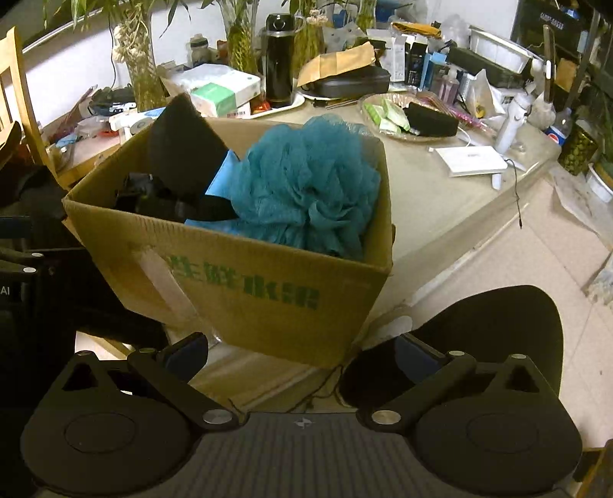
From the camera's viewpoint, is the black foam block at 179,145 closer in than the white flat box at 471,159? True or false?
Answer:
True
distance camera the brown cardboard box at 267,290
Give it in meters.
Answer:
Roughly 0.186 m from the viewpoint.
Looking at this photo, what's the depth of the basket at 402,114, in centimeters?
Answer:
Looks like 55.4 cm.
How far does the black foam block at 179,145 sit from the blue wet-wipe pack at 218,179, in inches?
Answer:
About 2.8 in.
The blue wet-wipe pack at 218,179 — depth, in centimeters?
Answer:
Somewhere near 23.2 cm.
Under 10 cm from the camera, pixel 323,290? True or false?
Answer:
False
